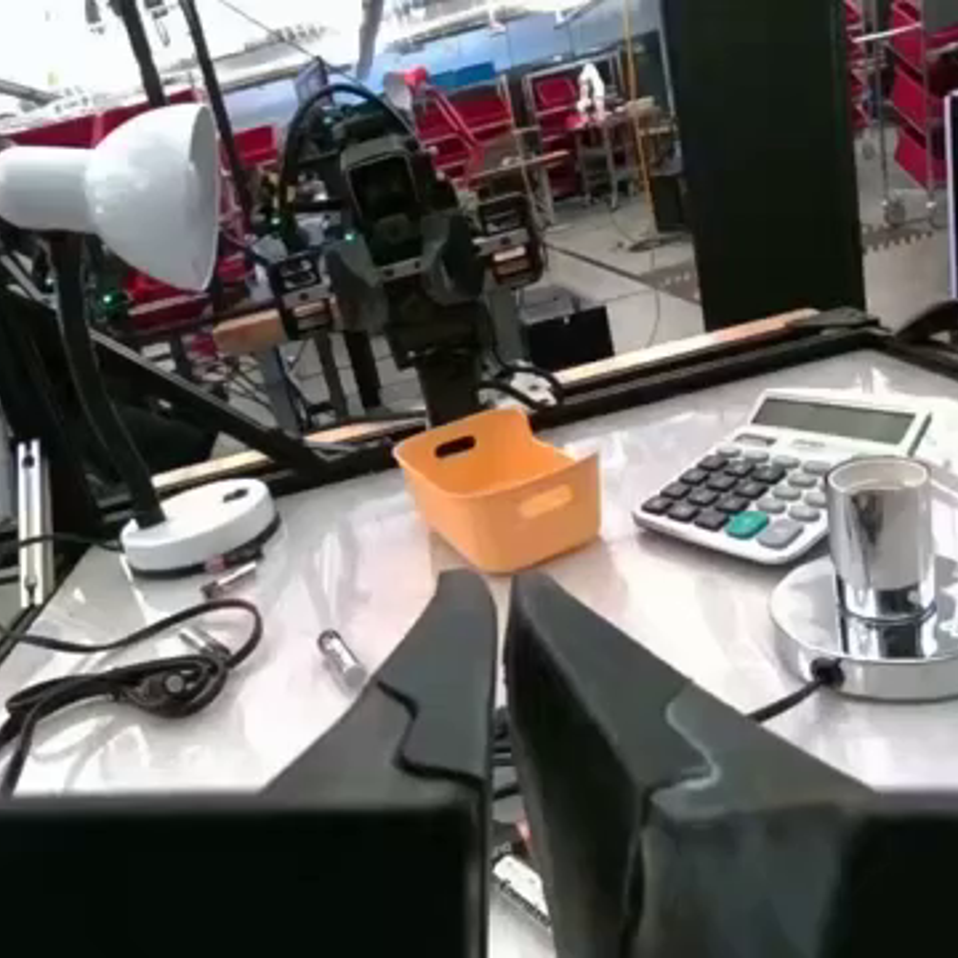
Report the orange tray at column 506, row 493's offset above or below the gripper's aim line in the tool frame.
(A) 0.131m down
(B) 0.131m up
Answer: (A) 0.131m down
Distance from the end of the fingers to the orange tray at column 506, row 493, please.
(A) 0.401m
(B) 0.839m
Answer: (A) 0.401m
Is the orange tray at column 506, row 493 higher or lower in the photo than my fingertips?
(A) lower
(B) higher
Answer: (B) higher
